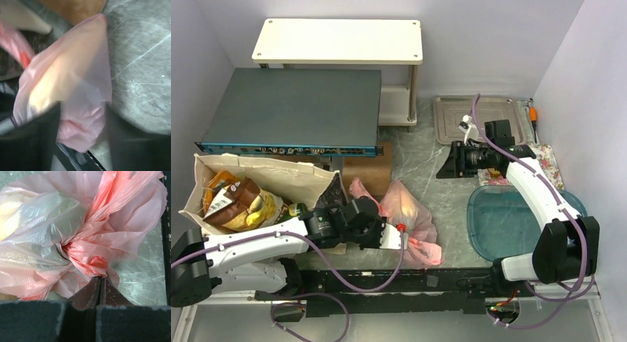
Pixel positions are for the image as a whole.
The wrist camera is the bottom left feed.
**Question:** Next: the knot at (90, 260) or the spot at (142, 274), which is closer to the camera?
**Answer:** the knot at (90, 260)

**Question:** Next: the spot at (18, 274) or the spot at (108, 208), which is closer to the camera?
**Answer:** the spot at (108, 208)

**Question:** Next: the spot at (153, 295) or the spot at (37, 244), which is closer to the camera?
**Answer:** the spot at (37, 244)

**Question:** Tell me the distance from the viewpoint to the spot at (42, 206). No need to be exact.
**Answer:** 14 centimeters

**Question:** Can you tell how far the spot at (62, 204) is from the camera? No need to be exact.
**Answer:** 13 centimeters

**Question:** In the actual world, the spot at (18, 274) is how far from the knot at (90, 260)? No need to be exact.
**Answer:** 7 centimeters

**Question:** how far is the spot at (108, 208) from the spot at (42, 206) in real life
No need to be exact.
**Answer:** 6 centimeters

